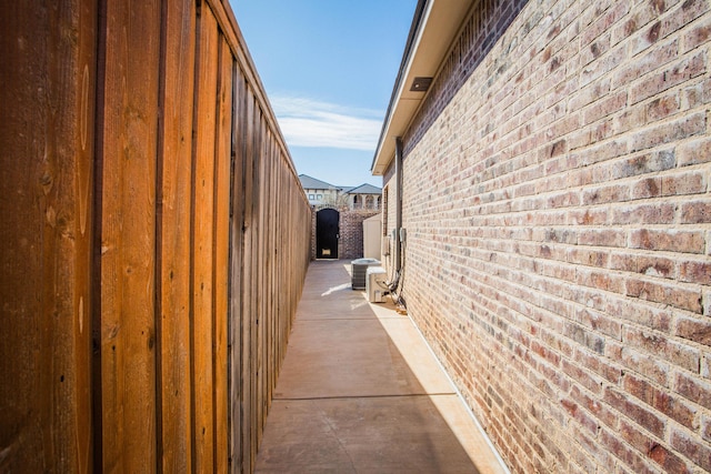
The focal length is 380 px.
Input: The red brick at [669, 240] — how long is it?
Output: Estimated 7.3in.
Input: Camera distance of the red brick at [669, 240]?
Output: About 37.2in.
